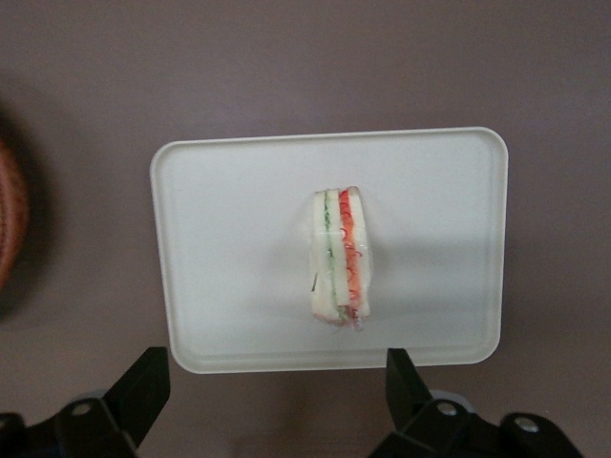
the surface at <134, 283>–the surface at <89, 318> distance (inches):
2.8
depth to the surface at <177, 20> (inches):
14.7
distance from the surface at <177, 20> to the surface at <467, 232> (inches):
14.8
the surface at <270, 90> camera range (inches):
15.1
the surface at <89, 318> observed depth (inches):
16.9
distance from the surface at <512, 369> to the surface at <190, 145> (inches):
17.5
